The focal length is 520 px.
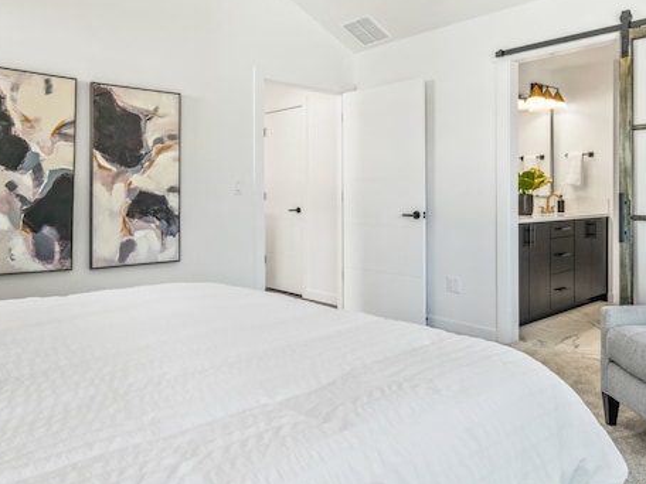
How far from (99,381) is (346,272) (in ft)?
11.2

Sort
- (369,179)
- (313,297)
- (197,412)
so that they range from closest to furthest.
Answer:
(197,412) < (369,179) < (313,297)

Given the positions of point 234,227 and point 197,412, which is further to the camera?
point 234,227

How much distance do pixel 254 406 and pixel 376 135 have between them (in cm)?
341

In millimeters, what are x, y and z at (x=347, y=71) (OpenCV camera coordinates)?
(216, -1479, 4403)

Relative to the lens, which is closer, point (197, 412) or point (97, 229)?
point (197, 412)

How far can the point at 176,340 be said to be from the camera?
1.44m

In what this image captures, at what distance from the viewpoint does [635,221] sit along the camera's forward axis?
2913mm

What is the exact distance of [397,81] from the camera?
163 inches

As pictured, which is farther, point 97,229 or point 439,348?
point 97,229

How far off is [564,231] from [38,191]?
3.91m

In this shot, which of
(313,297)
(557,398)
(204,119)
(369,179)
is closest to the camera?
(557,398)

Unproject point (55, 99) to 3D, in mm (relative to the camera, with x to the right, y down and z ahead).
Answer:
(-1473, -790, 2880)

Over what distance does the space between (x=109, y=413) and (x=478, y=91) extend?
133 inches

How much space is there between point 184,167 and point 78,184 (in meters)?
0.67

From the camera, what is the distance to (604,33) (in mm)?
2964

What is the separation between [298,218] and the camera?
17.8 ft

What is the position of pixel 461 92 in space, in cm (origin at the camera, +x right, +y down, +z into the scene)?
(102, -111, 374)

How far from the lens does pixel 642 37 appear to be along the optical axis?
2.82m

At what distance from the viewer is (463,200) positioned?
12.4 ft

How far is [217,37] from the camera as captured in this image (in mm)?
3554

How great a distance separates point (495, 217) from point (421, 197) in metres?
0.57

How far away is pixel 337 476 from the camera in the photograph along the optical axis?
2.67ft
